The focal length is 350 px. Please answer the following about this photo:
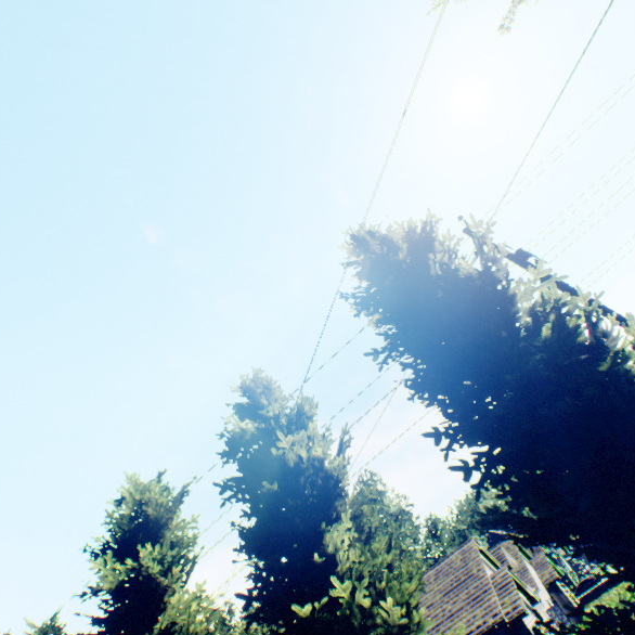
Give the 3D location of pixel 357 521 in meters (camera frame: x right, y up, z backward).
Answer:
(0.90, -4.64, -8.00)

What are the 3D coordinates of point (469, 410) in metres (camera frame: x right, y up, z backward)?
(2.78, -1.68, -6.41)

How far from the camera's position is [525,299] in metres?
6.87

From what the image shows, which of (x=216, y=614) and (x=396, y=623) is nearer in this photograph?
(x=396, y=623)

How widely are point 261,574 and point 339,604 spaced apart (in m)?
2.04

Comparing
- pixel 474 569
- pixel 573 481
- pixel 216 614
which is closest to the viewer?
pixel 573 481

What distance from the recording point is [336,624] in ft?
19.5

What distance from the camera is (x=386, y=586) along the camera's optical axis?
21.4 ft

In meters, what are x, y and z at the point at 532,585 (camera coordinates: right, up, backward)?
(19.00, -23.63, -31.30)

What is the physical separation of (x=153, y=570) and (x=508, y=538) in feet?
29.2

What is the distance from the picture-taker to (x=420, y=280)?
6717mm

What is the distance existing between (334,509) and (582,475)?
5308 millimetres

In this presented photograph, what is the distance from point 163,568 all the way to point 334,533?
18.6 feet

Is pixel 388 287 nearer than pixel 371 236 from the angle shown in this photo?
Yes

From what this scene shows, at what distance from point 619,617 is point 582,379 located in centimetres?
273

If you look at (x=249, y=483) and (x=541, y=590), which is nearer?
(x=249, y=483)

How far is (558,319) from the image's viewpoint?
237 inches

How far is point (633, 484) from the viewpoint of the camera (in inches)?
193

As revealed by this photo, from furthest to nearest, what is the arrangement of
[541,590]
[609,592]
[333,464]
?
1. [609,592]
2. [541,590]
3. [333,464]

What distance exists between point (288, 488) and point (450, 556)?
26620 mm

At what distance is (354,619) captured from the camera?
5.72 meters

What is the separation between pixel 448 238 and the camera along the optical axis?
26.3 feet

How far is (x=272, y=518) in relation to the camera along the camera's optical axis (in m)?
7.54
